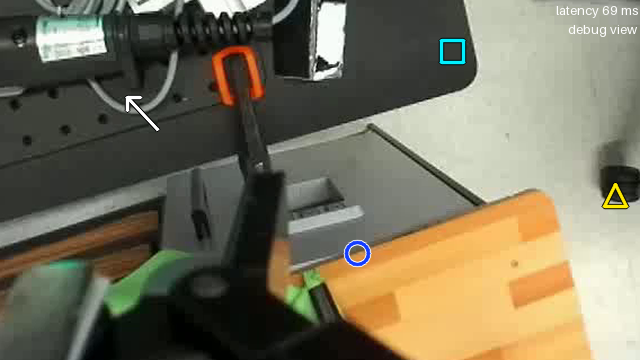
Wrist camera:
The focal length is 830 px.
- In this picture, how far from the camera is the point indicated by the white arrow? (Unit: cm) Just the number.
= 57.4
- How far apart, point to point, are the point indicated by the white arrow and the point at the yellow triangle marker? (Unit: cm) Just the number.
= 102.2
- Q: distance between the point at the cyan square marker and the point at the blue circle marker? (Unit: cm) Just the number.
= 24.6
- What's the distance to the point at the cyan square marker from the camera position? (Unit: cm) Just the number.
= 61.1
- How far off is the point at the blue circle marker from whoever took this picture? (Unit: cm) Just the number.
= 78.2
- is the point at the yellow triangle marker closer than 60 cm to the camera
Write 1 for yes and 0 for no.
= 0
